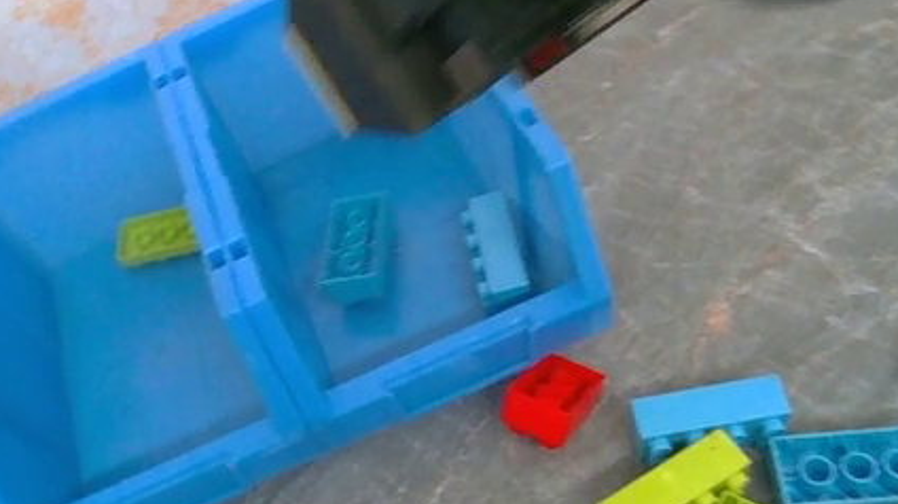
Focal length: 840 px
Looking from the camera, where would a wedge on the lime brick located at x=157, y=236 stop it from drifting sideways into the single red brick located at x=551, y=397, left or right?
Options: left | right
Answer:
right
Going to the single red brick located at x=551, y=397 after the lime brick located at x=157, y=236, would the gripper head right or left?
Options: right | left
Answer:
right
